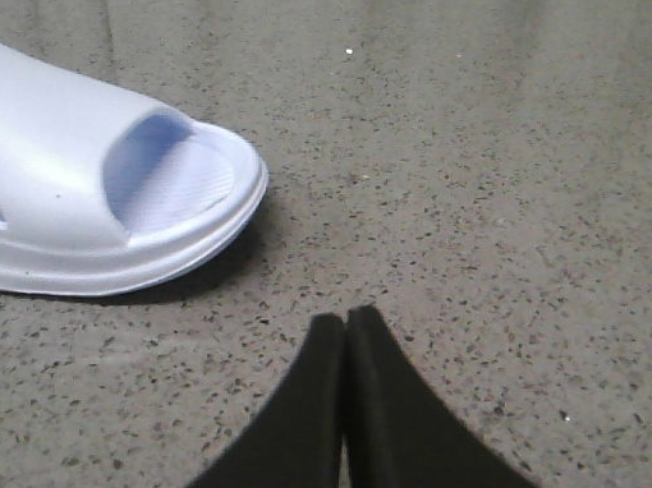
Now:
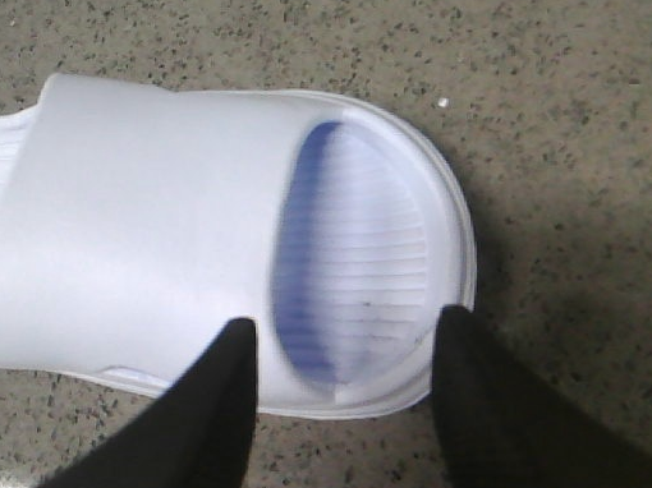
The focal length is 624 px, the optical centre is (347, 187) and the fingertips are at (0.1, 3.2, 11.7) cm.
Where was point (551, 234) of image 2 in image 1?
[320, 227]
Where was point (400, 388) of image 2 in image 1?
[184, 238]
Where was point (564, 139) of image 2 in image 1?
[339, 188]
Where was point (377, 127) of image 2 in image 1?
[219, 131]
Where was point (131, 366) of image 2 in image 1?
out of view
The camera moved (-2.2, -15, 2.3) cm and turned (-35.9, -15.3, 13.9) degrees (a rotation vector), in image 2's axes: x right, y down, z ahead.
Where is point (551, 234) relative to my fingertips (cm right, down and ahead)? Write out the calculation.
In image 1: (320, 227)
Lens distortion: small
With the camera's turn undone = (320, 227) rotated by (35.9, 15.3, -13.9) degrees = (461, -227)
Disparity in y = -227 − 234 = -461 px
Pixels from centre = -227 − 187 = -414 px
Depth = (focal length × move down − pixels from centre × move ahead) / disparity = (624 × (-15) − (-414) × 2.3) / (-461) = (-9360 − (-952.2)) / (-461) = -8407.8 / (-461) = 18.2 cm
Right of the camera = (x − centre x) × depth / focal length = (551 − 347) × 18.2 / 624 = 5.9 cm
Down from the camera = (y − centre y) × depth / focal length = (234 − 187) × 18.2 / 624 = 1.4 cm
From the fingertips = (right, down, depth) − fingertips = (5.9, 1.4, 18.2) − (0.1, 3.2, 11.7) = (5.8, -1.8, 6.5) cm
Between the fingers? no
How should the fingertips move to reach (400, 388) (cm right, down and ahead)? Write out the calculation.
In image 1: (184, 238)
Lens distortion: small
With the camera's turn undone = (184, 238) rotated by (35.9, 15.3, -13.9) degrees = (313, -160)
Disparity in y = -160 − 388 = -548 px
Pixels from centre = -160 − 187 = -347 px
Depth = (focal length × move down − pixels from centre × move ahead) / disparity = (624 × (-15) − (-347) × 2.3) / (-548) = (-9360 − (-798.1)) / (-548) = -8561.9 / (-548) = 15.6 cm
Right of the camera = (x − centre x) × depth / focal length = (400 − 347) × 15.6 / 624 = 1.3 cm
Down from the camera = (y − centre y) × depth / focal length = (388 − 187) × 15.6 / 624 = 5.0 cm
From the fingertips = (right, down, depth) − fingertips = (1.3, 5.0, 15.6) − (0.1, 3.2, 11.7) = (1.2, 1.8, 3.9) cm
Between the fingers? no
